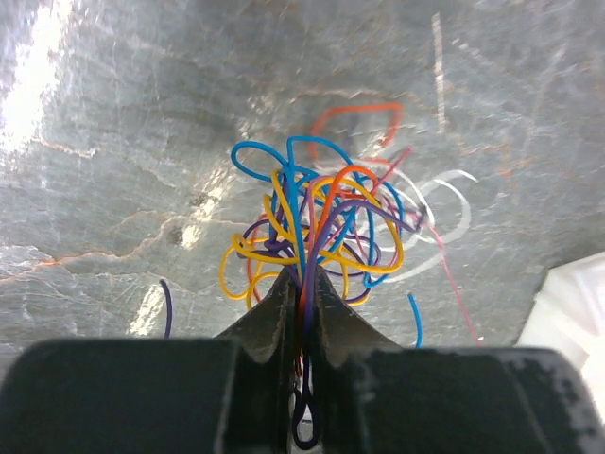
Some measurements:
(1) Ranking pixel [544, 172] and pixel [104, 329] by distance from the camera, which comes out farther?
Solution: pixel [544, 172]
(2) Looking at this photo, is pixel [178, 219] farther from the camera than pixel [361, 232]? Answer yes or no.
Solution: no
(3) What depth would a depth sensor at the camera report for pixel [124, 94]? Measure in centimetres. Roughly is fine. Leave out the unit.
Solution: 16
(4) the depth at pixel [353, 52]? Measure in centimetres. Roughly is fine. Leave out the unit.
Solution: 19
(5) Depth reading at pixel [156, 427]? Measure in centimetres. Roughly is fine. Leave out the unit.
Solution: 4
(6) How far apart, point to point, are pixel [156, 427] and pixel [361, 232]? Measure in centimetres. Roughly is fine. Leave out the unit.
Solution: 22
